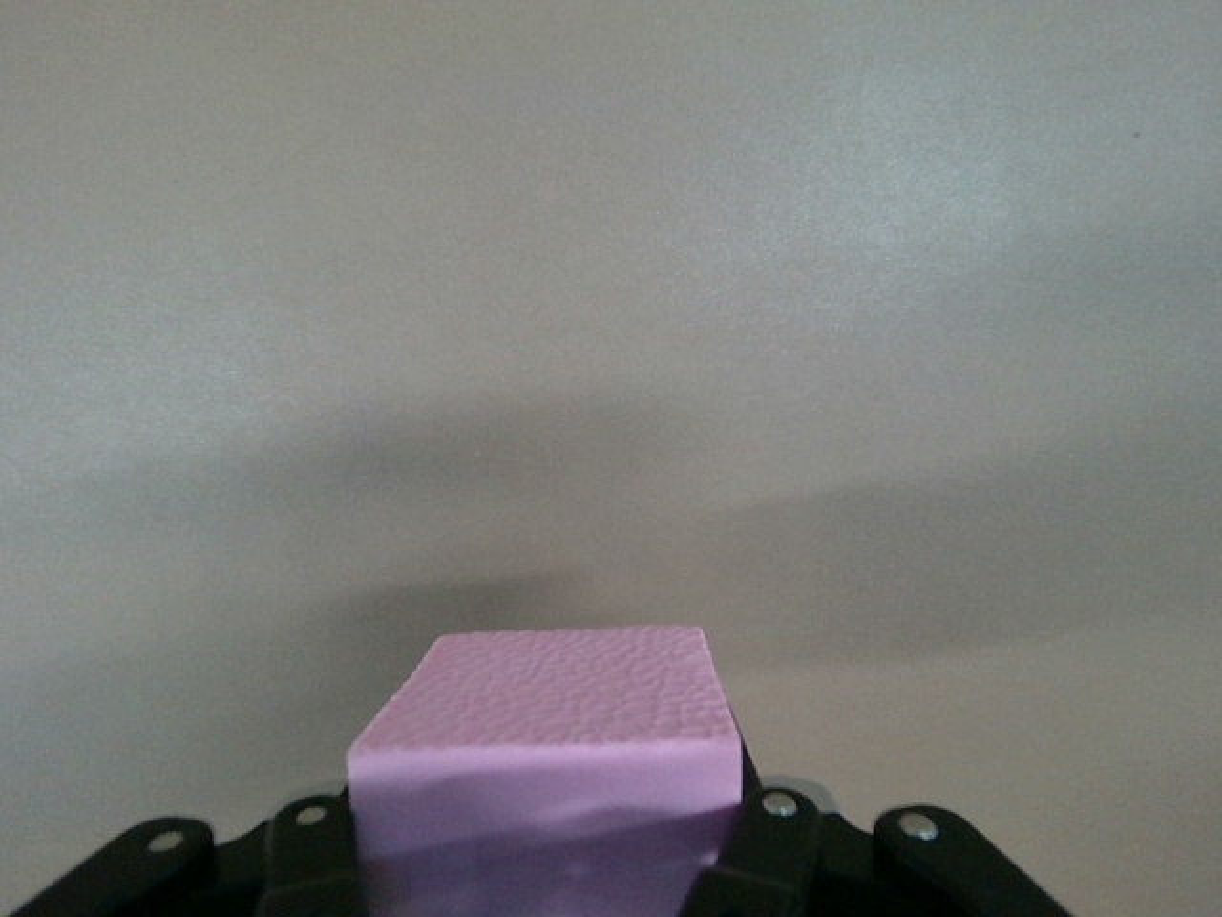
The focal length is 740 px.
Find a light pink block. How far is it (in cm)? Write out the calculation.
Position in the image: (545, 772)
Edge pixels: (348, 771), (739, 771)
Span in pixels = 739 - 348 = 391 px
Actual span ≈ 6.0 cm
Depth = focal length × actual span / span in pixels = 740 × 6.0 / 391 = 11.4 cm
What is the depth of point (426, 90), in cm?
25.2
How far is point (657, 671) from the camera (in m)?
0.141
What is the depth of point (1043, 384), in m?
0.261
